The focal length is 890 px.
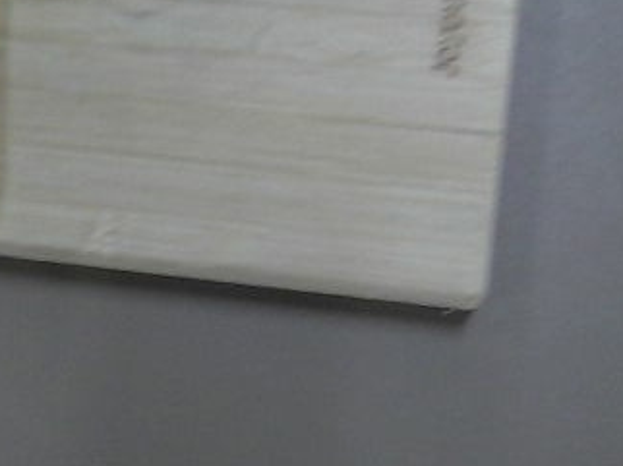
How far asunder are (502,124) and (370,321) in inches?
3.50

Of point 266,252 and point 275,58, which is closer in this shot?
point 266,252

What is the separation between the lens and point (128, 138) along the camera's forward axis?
13.75 inches

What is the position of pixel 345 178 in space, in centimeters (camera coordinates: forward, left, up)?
(34.3, -1.3, 2.0)

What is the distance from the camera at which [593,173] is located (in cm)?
35.8

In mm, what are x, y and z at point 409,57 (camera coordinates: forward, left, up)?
(355, -37, 68)

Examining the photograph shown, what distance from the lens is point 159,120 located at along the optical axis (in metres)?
0.35

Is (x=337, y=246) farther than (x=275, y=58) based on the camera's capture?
No

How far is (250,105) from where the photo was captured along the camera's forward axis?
352mm

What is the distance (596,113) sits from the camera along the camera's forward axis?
1.197 feet

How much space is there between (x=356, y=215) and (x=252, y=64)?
7.4 cm

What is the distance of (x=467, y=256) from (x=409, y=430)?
0.222 ft

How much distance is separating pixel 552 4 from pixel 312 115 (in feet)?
0.36

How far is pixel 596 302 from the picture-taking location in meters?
0.34

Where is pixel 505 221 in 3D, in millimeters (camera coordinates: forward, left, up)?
(354, -74, 4)

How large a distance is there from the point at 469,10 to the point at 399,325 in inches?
4.93

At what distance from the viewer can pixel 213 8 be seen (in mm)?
364

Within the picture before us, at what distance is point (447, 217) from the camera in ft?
1.11

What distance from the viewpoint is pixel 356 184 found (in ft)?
1.12

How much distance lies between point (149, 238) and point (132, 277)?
23 millimetres
